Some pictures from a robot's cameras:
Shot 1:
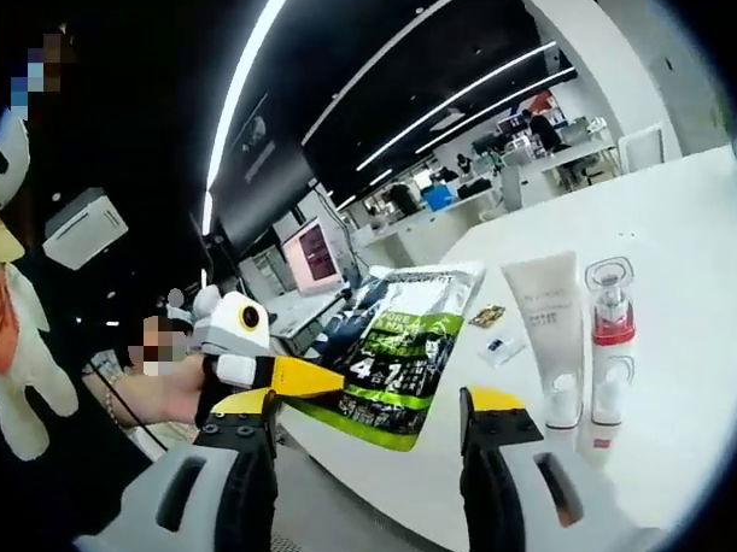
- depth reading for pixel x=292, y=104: 259.2 cm.
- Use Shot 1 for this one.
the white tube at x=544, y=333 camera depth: 16.1 cm.
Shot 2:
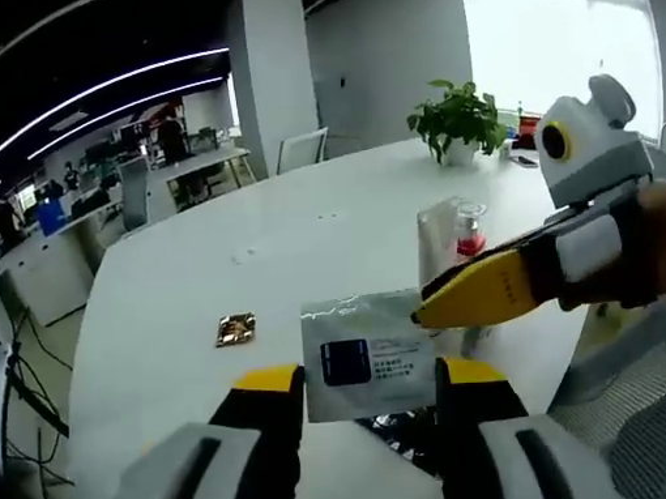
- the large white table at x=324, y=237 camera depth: 61.7 cm.
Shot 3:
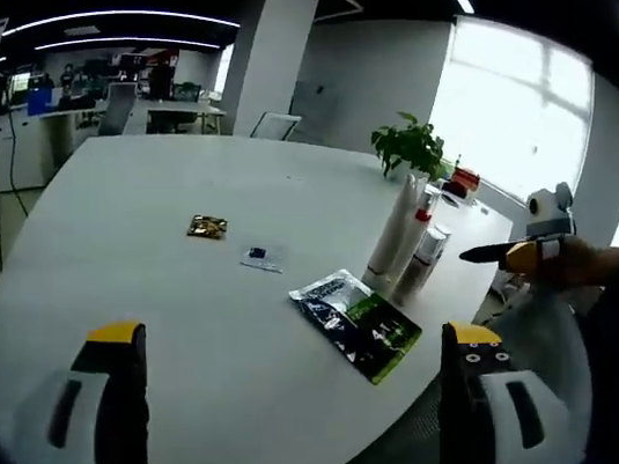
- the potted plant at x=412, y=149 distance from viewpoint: 97.1 cm.
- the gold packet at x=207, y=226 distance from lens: 39.4 cm.
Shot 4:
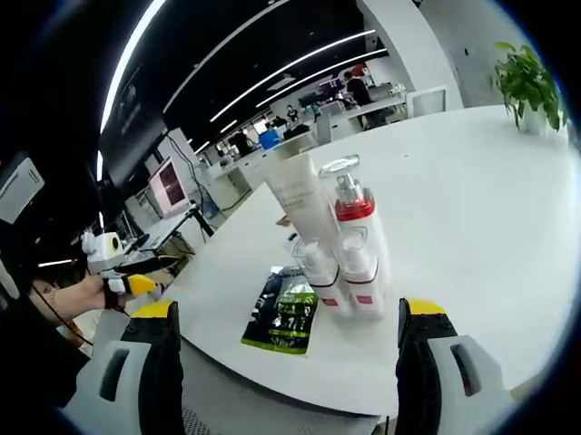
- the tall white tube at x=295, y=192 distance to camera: 19.2 cm.
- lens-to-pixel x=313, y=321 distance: 22.7 cm.
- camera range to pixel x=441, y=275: 17.5 cm.
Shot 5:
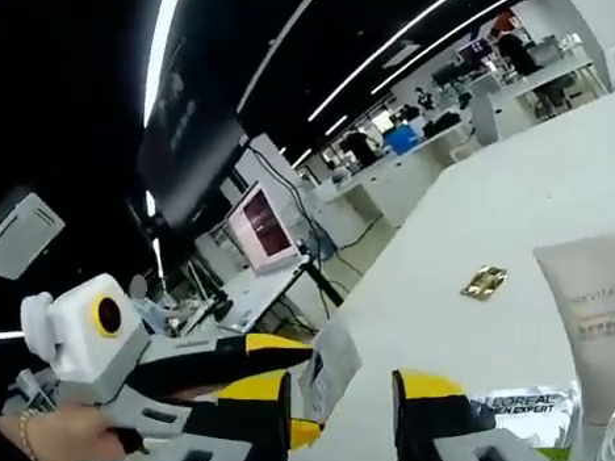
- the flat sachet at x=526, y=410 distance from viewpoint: 14.7 cm.
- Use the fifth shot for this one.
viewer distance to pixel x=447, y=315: 35.5 cm.
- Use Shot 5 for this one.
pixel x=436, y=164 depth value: 260.0 cm.
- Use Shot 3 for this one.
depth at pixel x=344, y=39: 272.7 cm.
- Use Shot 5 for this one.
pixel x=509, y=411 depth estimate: 16.0 cm.
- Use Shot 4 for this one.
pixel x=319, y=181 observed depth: 17.8 cm.
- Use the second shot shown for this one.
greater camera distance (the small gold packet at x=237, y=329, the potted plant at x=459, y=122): The potted plant.
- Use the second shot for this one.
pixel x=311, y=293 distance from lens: 45.3 cm.
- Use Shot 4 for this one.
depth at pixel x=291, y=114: 508.3 cm.
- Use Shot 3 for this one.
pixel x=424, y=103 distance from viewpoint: 222.6 cm.
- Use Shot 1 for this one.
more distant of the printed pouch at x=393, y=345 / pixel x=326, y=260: Pixel x=326, y=260.
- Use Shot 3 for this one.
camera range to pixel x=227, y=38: 433.4 cm.
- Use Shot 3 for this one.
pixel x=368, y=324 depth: 29.5 cm.
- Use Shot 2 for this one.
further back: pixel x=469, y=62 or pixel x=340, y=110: Pixel x=340, y=110.
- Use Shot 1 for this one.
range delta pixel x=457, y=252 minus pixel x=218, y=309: 76.8 cm.
